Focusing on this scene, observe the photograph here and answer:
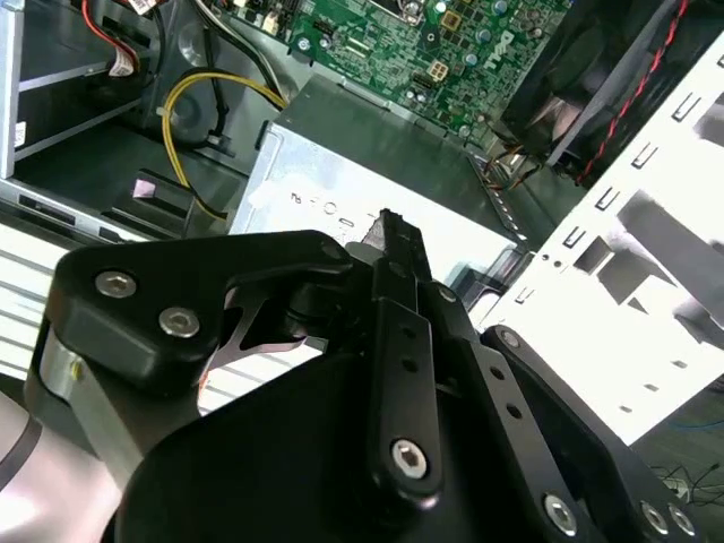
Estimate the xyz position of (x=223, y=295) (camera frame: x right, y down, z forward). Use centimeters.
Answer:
(-2.6, 0.5, 8.6)

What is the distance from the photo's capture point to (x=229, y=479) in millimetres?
59

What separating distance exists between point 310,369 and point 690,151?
15.31 inches

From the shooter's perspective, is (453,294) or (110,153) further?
(110,153)

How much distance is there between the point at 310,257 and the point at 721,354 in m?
0.53

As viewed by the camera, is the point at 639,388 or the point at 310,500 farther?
the point at 639,388

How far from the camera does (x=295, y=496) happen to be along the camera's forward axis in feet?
0.20

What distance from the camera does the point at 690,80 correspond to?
16.9 centimetres

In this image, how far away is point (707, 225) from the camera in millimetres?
377

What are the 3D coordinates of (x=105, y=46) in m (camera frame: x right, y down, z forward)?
(-0.163, -0.142, 0.284)

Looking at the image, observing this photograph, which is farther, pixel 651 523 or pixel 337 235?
pixel 337 235

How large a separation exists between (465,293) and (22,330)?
0.26 meters

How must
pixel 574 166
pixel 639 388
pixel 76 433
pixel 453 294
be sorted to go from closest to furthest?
pixel 76 433 < pixel 453 294 < pixel 574 166 < pixel 639 388

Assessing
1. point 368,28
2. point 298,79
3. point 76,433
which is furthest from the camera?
point 298,79

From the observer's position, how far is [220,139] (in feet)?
1.18

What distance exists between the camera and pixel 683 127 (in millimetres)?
178

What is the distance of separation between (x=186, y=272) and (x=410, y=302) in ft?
0.17

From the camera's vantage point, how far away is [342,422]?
0.249 feet

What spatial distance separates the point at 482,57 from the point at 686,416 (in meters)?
1.91

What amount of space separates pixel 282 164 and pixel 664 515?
18.4cm

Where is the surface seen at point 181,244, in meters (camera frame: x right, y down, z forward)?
(-0.038, -0.005, 0.094)

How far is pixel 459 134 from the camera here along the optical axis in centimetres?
33.9

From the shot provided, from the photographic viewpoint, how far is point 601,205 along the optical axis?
0.652 ft
